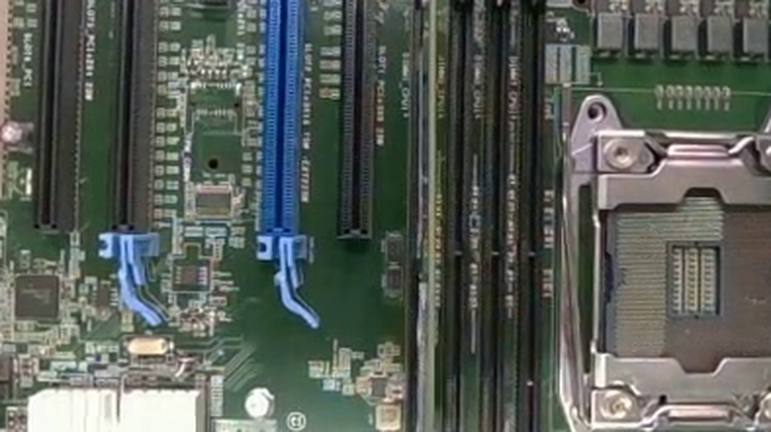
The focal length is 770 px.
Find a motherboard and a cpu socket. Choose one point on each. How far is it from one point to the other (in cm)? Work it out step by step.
Motherboard: pixel (503, 108), depth ~ 21.7 cm
Cpu socket: pixel (699, 325), depth ~ 21.7 cm
Offset in the image plane ~ 8.2 cm
Depth offset = 21.7 - 21.7 = 0.0 cm
Total distance = sqrt(offset in the image plane**2 + depth offset**2) = sqrt(8.2**2 + 0.0**2) = 8.2 cm
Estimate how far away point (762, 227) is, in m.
0.218
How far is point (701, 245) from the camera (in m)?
0.217
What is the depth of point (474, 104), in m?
0.217
